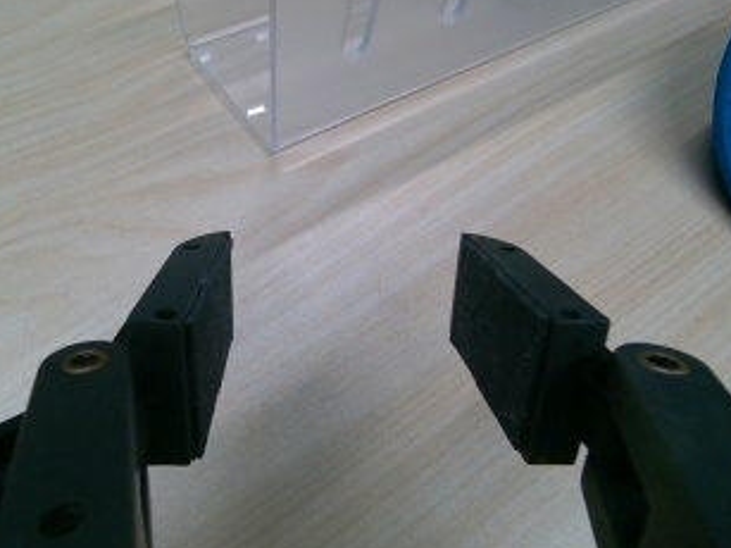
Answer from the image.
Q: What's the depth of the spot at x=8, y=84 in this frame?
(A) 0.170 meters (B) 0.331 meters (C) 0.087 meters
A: (A)
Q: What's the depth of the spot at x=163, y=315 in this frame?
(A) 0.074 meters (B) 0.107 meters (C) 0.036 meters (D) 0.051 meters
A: (A)
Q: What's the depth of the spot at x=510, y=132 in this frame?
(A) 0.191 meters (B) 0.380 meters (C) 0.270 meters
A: (A)
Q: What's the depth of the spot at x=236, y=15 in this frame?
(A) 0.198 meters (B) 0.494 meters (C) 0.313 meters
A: (A)
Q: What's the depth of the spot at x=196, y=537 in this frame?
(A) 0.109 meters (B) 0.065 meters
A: (A)
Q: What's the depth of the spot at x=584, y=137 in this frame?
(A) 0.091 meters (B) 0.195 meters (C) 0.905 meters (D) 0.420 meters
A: (B)
